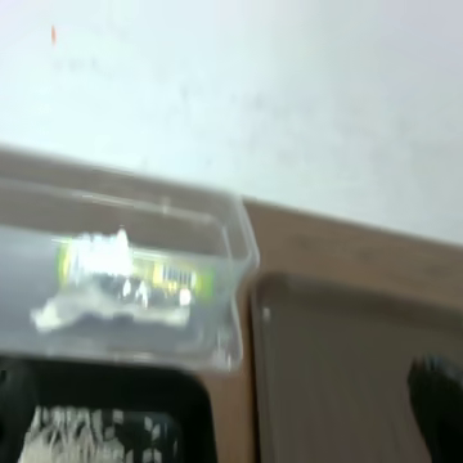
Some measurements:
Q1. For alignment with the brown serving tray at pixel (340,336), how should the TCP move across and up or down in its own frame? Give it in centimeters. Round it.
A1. Right by 12 centimeters / down by 20 centimeters

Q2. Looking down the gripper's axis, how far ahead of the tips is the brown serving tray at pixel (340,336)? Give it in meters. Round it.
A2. 0.25 meters

